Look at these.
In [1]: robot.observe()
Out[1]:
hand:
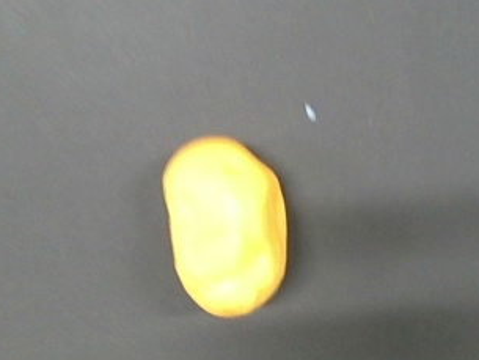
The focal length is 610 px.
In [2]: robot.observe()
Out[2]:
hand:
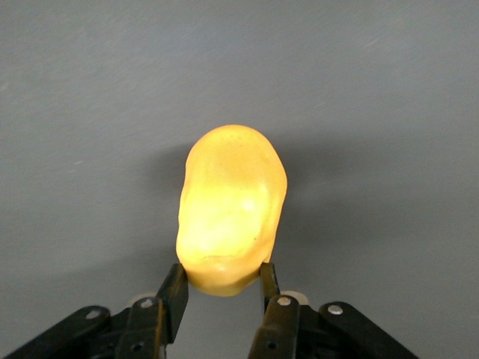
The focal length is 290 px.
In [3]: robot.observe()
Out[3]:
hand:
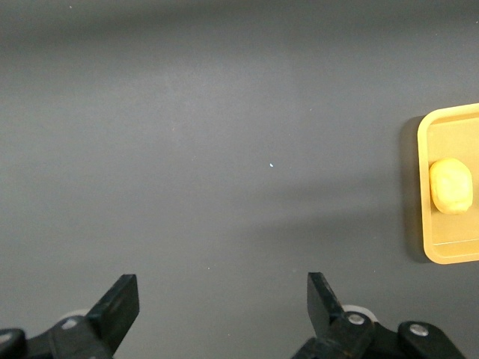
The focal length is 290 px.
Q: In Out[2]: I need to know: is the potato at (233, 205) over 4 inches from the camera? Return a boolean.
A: True
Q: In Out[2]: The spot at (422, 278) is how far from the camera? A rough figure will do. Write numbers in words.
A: Nine inches.
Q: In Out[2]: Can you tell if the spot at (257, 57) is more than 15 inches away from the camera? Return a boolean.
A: False
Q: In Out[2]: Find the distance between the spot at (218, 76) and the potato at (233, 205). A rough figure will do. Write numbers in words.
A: Four inches.
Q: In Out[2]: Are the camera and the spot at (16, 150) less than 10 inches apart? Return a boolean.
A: True
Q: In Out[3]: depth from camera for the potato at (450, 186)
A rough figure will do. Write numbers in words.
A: Eighteen inches.
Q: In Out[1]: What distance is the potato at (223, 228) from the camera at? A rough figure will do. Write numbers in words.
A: Twelve inches.
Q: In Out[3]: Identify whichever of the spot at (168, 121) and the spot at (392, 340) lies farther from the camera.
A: The spot at (168, 121).
